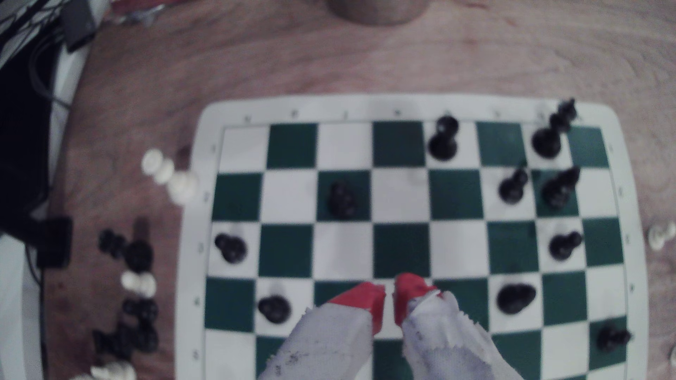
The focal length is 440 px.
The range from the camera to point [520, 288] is 22.9 centimeters.
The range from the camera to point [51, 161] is 34.3 centimeters.
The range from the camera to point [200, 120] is 31.9 centimeters.
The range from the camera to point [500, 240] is 27.1 centimeters.
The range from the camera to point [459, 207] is 28.1 centimeters.
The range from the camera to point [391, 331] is 25.5 centimeters.
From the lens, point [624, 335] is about 21.3 centimeters away.
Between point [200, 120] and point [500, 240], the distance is 23.8 centimeters.
